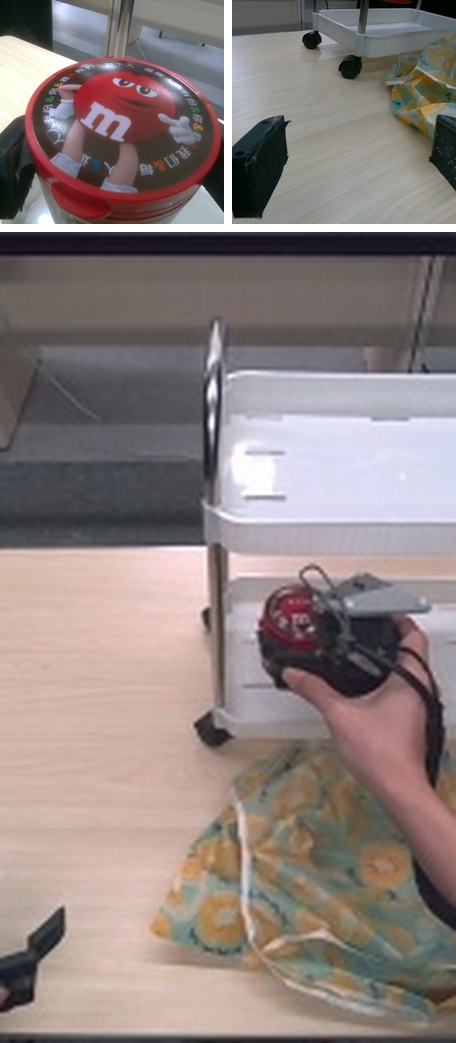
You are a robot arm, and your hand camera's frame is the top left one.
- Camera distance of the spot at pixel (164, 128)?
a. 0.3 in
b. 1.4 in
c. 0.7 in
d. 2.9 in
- d. 2.9 in
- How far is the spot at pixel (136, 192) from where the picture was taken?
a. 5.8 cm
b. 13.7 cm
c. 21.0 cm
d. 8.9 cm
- a. 5.8 cm
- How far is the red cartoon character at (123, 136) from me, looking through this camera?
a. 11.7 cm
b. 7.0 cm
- b. 7.0 cm
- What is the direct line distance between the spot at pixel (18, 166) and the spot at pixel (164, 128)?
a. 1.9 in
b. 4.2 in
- a. 1.9 in
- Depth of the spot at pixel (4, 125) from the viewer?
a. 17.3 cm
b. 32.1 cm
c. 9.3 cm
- b. 32.1 cm
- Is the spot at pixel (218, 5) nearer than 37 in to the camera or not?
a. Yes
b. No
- b. No
